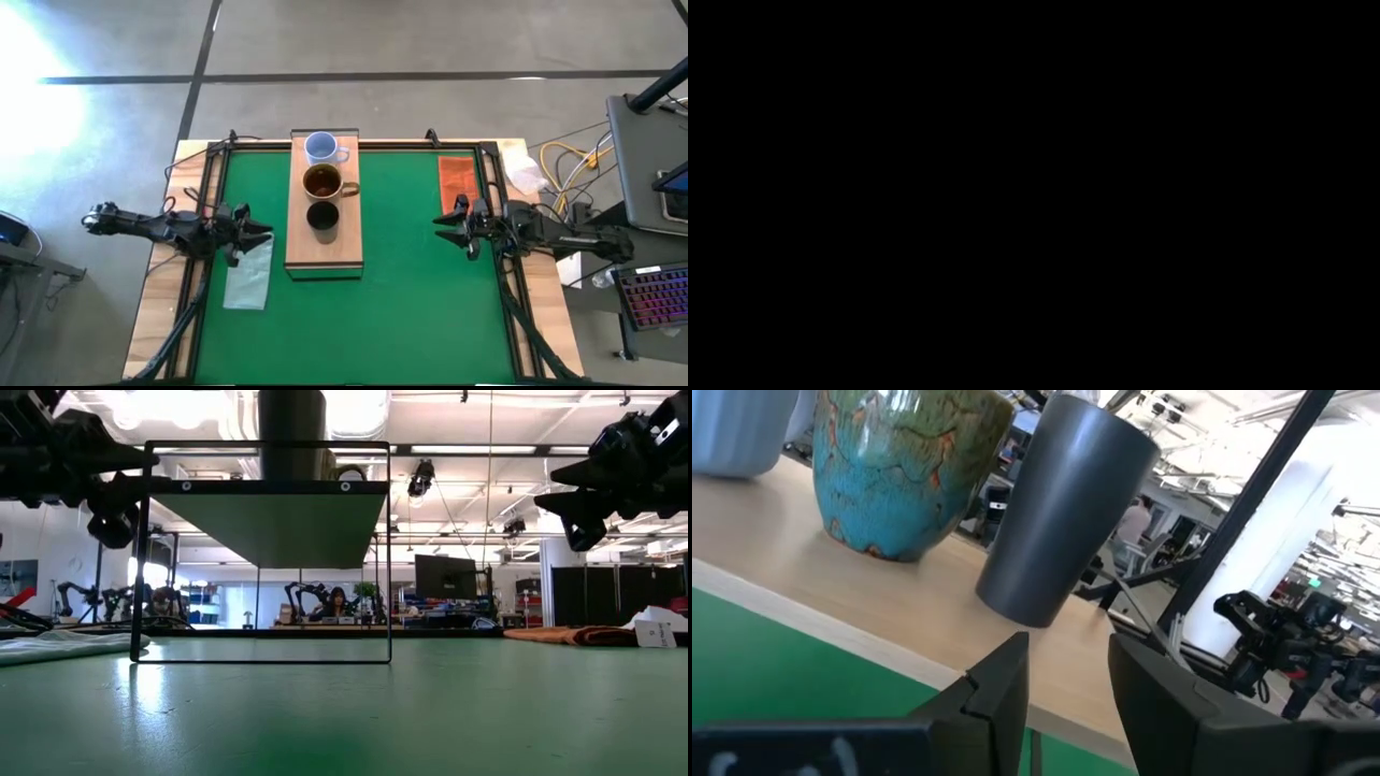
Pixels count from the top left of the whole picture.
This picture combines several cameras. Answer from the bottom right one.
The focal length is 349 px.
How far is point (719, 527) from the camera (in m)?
0.173
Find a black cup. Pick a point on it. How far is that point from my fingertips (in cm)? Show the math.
Where the fingertips would meet: pixel (1071, 647), depth ≈ 11.0 cm
Black cup: pixel (1063, 509), depth ≈ 20.5 cm
Forward = object depth - fingertip depth = 20.5 - 11.0 = 9.5 cm
Right of the fingertips ≈ 0.4 cm
Down from the fingertips ≈ -6.4 cm
Total distance = √(forward² + right² + down²) = √(9.5² + 0.4² + (-6.4)²) = 11.5 cm
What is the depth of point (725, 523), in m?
0.180
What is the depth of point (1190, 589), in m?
0.731
